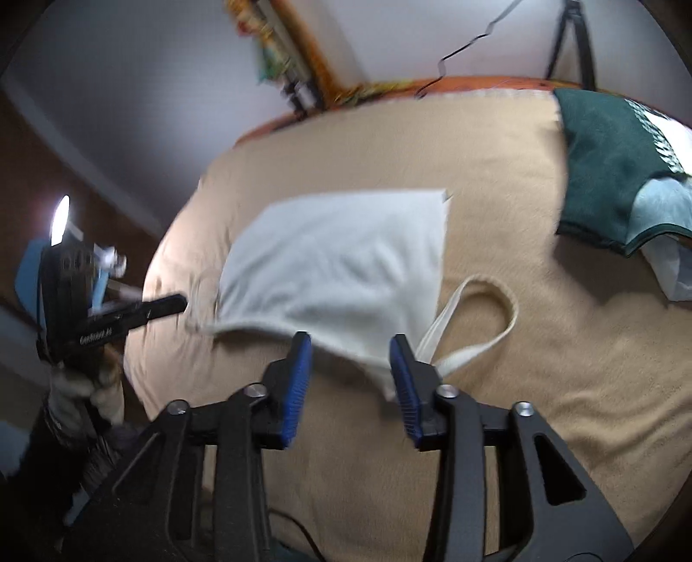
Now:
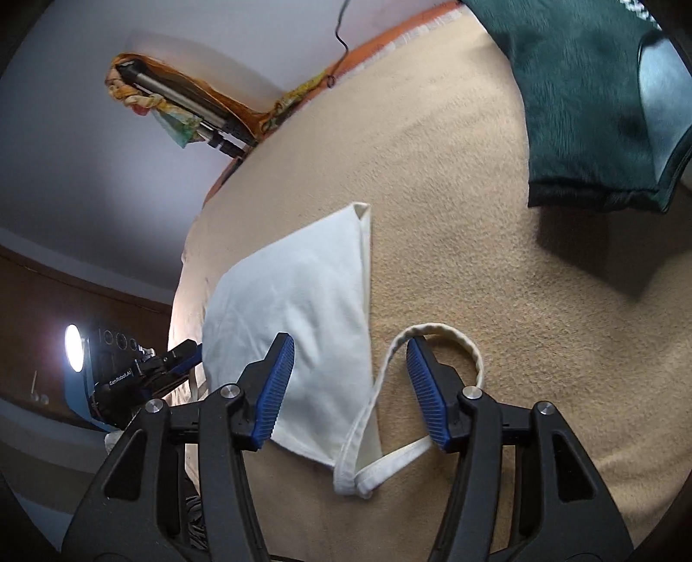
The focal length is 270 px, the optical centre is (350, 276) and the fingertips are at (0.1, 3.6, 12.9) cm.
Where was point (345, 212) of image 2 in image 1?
[435, 192]
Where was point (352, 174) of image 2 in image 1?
[434, 171]
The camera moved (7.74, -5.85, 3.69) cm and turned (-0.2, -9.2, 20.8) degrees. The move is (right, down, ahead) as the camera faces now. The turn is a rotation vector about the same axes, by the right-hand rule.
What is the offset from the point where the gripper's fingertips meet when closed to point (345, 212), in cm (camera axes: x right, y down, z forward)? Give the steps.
In image 1: (435, 192)
Lens distortion: small
With the camera's turn undone = (435, 192) rotated by (0.2, 9.2, -20.8) degrees = (446, 152)
Disparity in x = 446 - 345 = 101 px
Pixels from centre = 446 - 350 = 96 px
Depth = (focal length * move right - pixels from centre * move ahead) / disparity = (270 * 7.74 - 96 * 3.69) / 101 = (2089.8 - 354.24) / 101 = 1735.56 / 101 = 17.2 cm
Right of the camera = (x - centre x) * depth / focal length = (345 - 350) * 17.2 / 270 = -0.3 cm
Down from the camera = (y - centre y) * depth / focal length = (212 - 276) * 17.2 / 270 = -4.1 cm
Offset = (right, down, depth) - fingertips = (-0.3, -4.1, 17.2) - (0.1, 3.6, 12.9) = (-0.4, -7.7, 4.3) cm
Between the fingers? no
